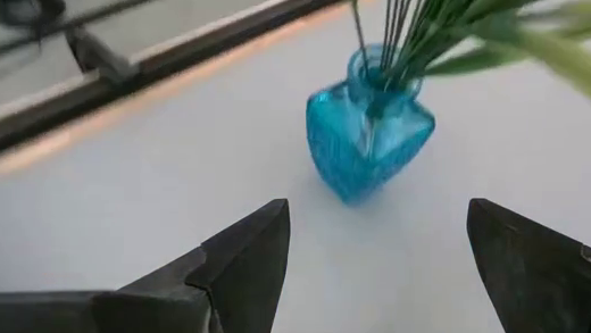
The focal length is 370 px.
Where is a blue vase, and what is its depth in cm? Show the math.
Pixel: (371, 126)
Opposite edges: (330, 87), (405, 165)
Size in pixels = √((405 − 330)² + (165 − 87)²) = 108 px
True size ≈ 7.4 cm
Distance = focal length × true size / size in pixels = 370 × 7.4 / 108 = 25.4 cm
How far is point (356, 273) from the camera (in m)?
0.28
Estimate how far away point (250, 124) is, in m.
0.35
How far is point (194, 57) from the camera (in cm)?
38.1
